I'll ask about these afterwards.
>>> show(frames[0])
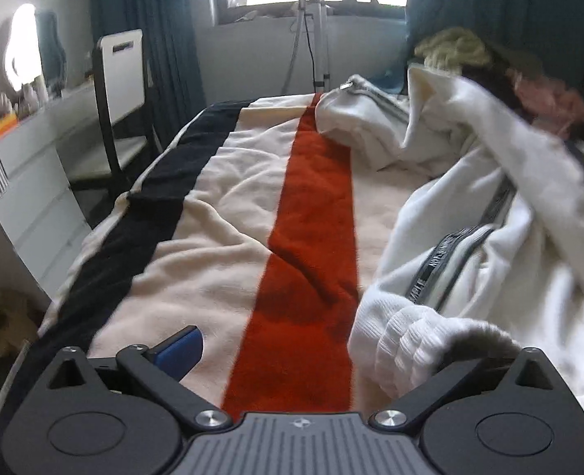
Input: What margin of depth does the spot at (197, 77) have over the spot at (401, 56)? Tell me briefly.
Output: About 0.318 m further away.
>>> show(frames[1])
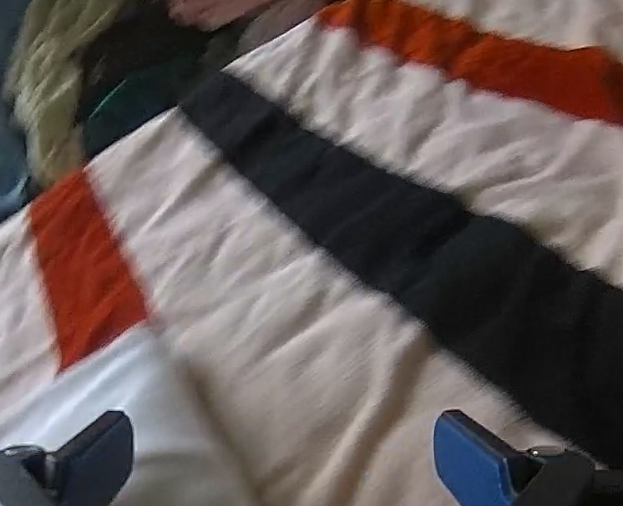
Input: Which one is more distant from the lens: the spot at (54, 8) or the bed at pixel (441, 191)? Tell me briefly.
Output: I'd go with the spot at (54, 8).
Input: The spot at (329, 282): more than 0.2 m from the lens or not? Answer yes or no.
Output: Yes.
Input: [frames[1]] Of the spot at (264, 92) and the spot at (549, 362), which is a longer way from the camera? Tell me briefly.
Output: The more distant is the spot at (264, 92).
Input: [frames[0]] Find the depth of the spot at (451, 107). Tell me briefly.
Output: I'd estimate 0.323 m.
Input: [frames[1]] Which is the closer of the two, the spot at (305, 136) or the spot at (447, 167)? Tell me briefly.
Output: Should be the spot at (447, 167).
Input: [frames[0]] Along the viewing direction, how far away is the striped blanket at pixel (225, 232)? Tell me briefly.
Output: Estimated at 0.274 m.
